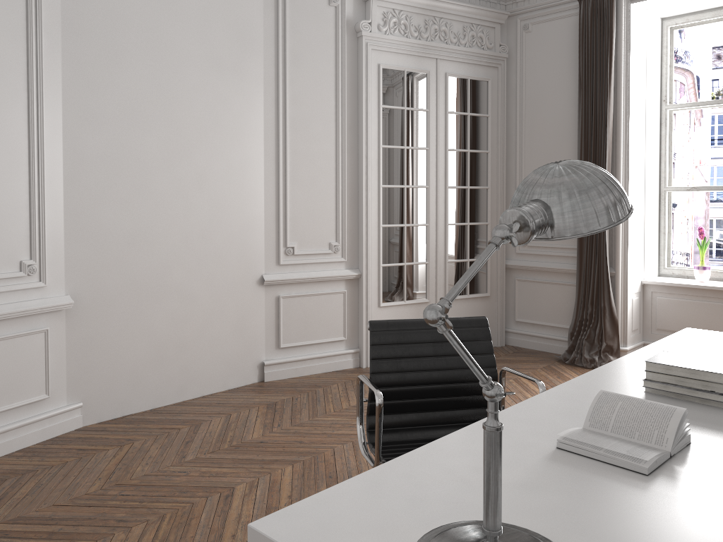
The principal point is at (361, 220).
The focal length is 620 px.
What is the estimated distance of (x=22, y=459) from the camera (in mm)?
3331

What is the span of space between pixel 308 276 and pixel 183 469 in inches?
77.8

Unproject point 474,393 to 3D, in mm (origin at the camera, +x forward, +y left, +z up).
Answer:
(2351, -427, -652)

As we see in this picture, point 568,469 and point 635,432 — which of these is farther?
point 635,432

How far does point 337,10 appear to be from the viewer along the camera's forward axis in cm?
503

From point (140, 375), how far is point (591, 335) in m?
3.57

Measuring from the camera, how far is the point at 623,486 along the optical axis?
53.3 inches

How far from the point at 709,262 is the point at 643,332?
3.14 metres

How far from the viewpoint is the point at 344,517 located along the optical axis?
4.01 ft

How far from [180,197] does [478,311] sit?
2956mm

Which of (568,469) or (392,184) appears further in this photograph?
(392,184)

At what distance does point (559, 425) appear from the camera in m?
1.73

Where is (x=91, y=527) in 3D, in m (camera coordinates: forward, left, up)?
(2.63, 1.14, -1.29)

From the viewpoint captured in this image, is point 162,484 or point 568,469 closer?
point 568,469

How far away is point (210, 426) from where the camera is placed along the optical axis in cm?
381

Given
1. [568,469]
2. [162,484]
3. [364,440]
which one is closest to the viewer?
[568,469]

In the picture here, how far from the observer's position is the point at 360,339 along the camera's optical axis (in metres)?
5.18

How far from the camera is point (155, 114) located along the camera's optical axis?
4113 mm

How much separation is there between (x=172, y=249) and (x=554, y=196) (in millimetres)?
3540

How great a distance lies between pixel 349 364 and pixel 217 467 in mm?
2024

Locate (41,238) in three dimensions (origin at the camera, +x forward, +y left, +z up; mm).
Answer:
(3572, 1833, -106)

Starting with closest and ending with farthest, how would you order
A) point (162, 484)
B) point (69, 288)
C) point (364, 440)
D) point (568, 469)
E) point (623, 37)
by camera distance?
1. point (568, 469)
2. point (364, 440)
3. point (162, 484)
4. point (69, 288)
5. point (623, 37)

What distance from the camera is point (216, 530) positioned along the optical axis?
2.60 m
